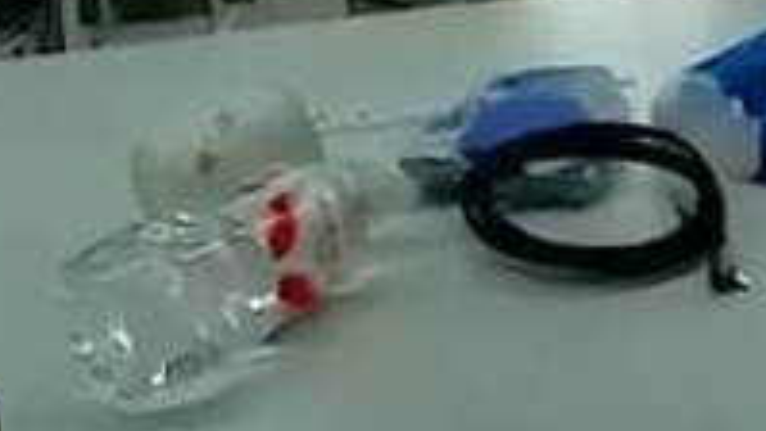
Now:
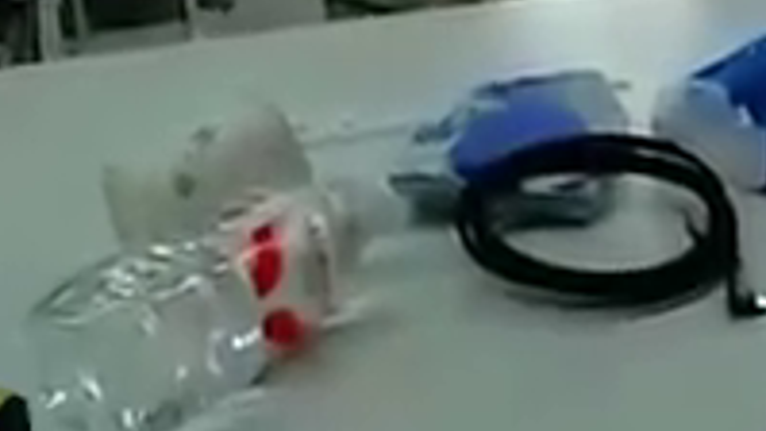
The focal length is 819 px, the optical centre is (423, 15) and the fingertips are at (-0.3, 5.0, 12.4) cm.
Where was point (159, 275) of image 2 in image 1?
[183, 238]
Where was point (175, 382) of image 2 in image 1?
[196, 337]
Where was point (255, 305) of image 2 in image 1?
[271, 269]
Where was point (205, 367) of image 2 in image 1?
[225, 322]
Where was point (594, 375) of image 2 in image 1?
[589, 345]
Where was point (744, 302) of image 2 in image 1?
[725, 278]
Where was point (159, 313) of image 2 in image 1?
[184, 272]
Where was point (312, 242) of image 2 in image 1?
[324, 214]
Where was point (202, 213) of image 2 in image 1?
[221, 188]
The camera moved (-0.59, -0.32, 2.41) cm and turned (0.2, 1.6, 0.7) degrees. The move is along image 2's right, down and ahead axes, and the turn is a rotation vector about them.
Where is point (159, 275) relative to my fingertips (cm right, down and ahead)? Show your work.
Match in image 1: (183, 238)
Lens distortion: too large to triangulate
Estimated depth ~ 24.8 cm
Right of the camera ~ -8.6 cm
Down from the camera ~ 8.5 cm
Offset = (right, down, depth) - fingertips = (-8.6, 8.5, 24.8) - (-0.3, 5.0, 12.4) = (-8.3, 3.5, 12.4) cm
Between the fingers? no
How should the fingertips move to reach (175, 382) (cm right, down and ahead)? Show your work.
Match in image 1: (196, 337)
Lens distortion: too large to triangulate
Estimated depth ~ 23.1 cm
Right of the camera ~ -7.8 cm
Down from the camera ~ 11.6 cm
Offset = (right, down, depth) - fingertips = (-7.8, 11.6, 23.1) - (-0.3, 5.0, 12.4) = (-7.5, 6.6, 10.7) cm
Between the fingers? no
